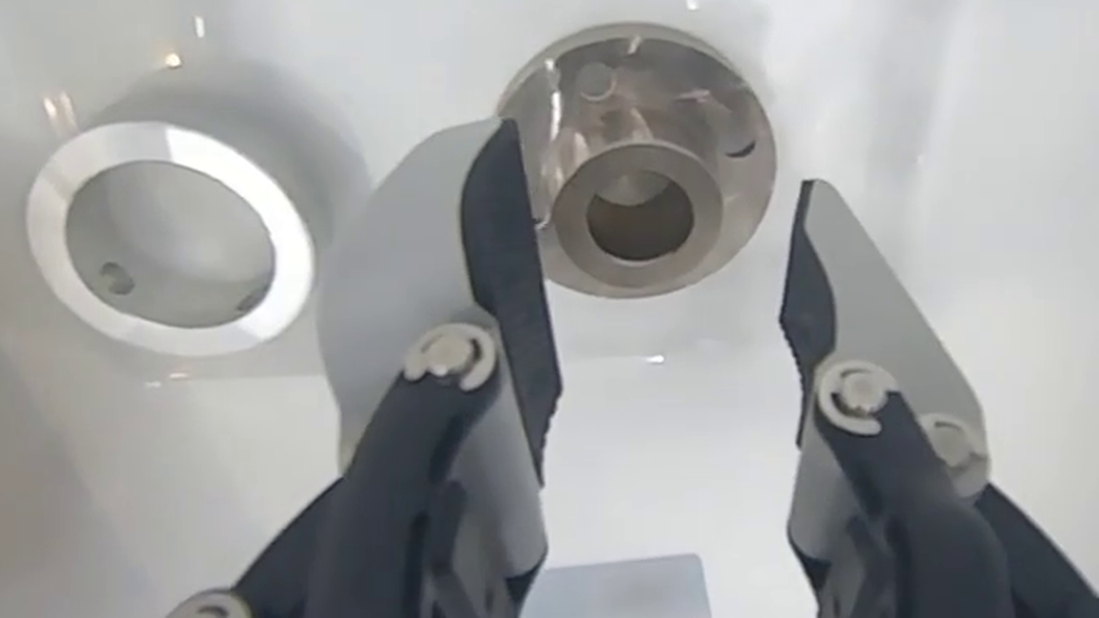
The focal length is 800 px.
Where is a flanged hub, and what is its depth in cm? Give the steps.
Location: (638, 157)
Edge pixels: (607, 26), (684, 285)
Size in the image = √((684 − 607)² + (285 − 26)²) = 270 px
True size ≈ 4.9 cm
Depth = focal length × true size / size in the image = 800 × 4.9 / 270 = 14.5 cm
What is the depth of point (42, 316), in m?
0.161
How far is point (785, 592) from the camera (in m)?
0.229
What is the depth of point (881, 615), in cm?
7.3
